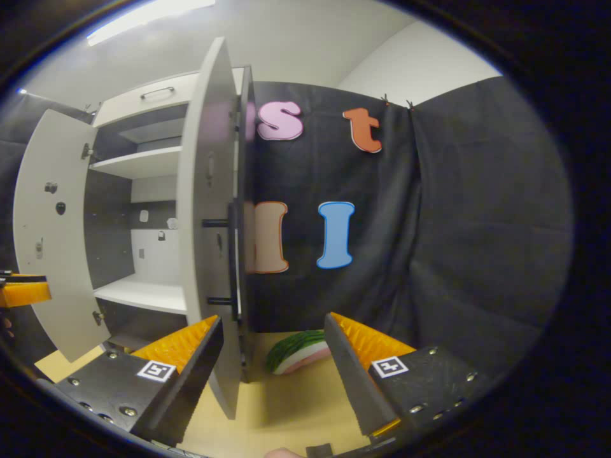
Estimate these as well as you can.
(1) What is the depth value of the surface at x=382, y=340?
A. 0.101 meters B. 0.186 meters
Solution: A.
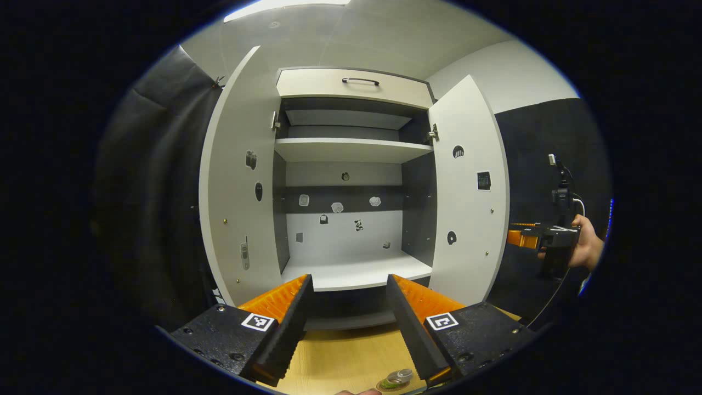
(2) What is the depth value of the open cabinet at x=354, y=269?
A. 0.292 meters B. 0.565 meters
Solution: B.
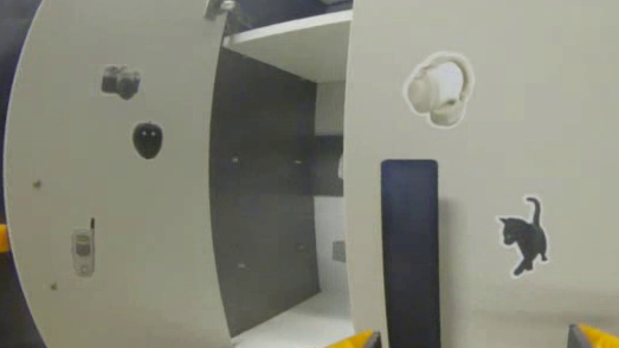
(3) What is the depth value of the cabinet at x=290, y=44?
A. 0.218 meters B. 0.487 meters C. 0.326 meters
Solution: B.
